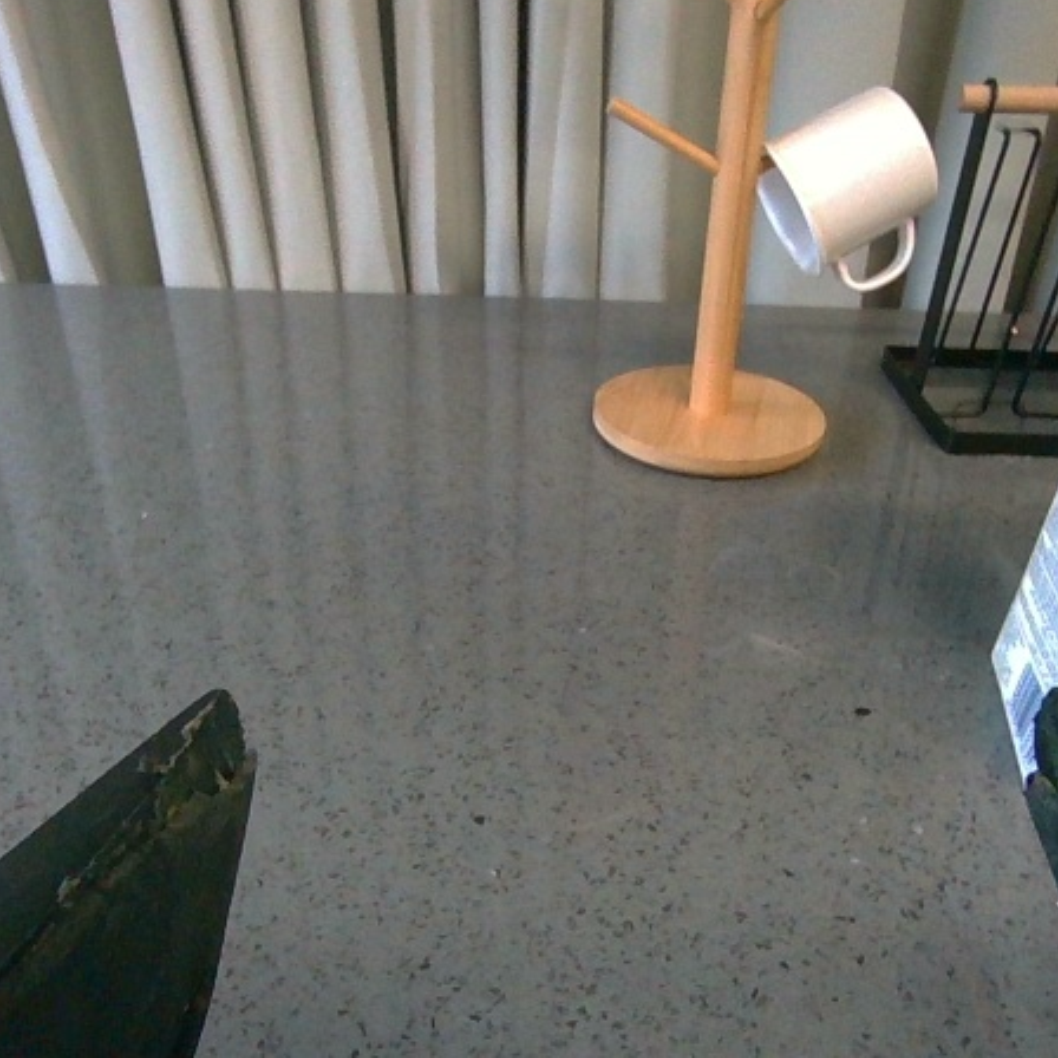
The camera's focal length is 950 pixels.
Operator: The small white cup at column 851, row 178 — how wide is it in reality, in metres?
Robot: Around 0.084 m, I'd say.
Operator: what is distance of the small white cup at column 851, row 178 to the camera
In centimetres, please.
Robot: Its depth is about 44.0 cm.
